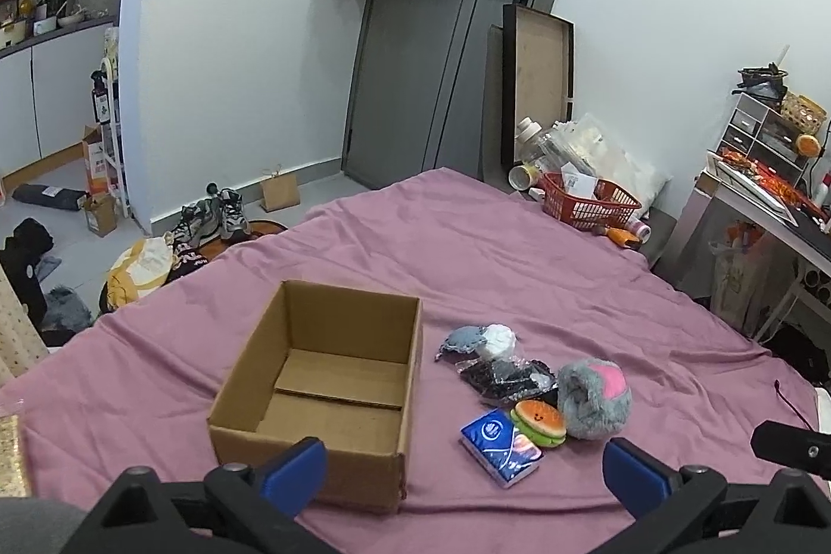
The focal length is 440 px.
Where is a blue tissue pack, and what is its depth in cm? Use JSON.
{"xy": [500, 454], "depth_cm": 39.9}
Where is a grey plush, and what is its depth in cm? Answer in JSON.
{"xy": [593, 401], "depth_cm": 40.9}
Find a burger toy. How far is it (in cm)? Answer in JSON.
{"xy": [539, 423], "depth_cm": 42.4}
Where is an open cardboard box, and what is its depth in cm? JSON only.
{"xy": [326, 380], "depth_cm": 45.1}
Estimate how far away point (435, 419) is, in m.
0.445
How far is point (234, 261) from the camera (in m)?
0.549
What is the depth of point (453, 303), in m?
0.577
